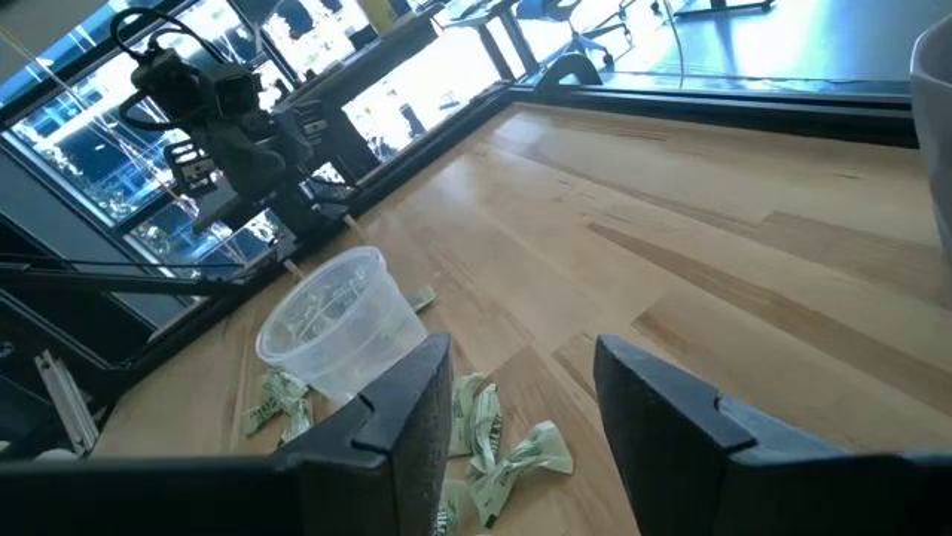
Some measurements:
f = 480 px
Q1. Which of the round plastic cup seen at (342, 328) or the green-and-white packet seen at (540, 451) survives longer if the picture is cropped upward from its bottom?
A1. the round plastic cup

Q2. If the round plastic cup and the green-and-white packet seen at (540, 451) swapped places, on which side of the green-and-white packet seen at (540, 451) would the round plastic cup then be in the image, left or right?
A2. right

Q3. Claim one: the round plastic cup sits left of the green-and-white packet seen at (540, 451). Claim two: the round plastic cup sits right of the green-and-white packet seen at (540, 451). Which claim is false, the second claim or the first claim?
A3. the second claim

